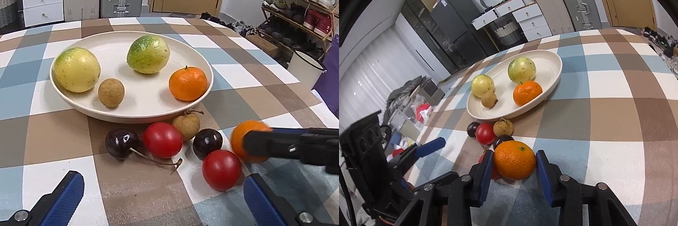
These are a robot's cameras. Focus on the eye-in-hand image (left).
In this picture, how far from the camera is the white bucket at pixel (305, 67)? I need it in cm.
98.1 cm
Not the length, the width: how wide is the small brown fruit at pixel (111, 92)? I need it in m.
0.027 m
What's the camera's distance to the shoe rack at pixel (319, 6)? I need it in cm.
90.8 cm
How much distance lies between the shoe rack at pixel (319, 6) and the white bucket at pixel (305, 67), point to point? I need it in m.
0.496 m
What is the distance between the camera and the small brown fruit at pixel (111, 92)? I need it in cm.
18.7 cm
